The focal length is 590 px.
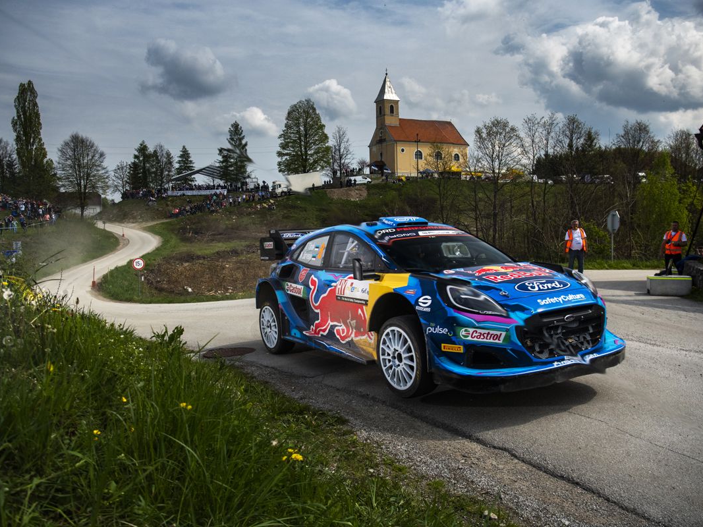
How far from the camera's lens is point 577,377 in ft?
18.7

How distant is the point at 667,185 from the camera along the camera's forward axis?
40804 millimetres

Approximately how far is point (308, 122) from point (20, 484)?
69138mm

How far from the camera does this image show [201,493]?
9.12 feet

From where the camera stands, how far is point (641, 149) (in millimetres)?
65814

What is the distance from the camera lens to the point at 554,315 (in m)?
5.29

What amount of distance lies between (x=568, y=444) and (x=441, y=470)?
112 centimetres

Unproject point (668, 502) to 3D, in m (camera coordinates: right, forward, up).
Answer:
(1.97, 3.65, -1.48)

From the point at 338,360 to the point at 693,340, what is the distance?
517 cm

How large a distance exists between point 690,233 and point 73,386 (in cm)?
3879

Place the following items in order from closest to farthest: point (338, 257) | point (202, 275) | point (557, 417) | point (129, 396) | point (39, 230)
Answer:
point (129, 396), point (557, 417), point (338, 257), point (202, 275), point (39, 230)

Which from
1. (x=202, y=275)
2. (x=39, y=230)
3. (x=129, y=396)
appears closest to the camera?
(x=129, y=396)

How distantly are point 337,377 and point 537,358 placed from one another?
262 cm

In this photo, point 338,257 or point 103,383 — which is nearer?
point 103,383

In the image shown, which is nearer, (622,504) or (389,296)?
(622,504)

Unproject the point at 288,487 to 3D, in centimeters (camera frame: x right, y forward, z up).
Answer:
(-33, 312, -119)

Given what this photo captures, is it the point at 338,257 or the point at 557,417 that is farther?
the point at 338,257

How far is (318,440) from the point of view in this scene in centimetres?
467

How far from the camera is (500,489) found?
3893 millimetres

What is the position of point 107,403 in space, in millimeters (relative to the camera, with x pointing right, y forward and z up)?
(-1567, 3763, -898)

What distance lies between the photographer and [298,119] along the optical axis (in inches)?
2716

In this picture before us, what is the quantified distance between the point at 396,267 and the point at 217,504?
385 cm

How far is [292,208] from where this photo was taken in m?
62.8
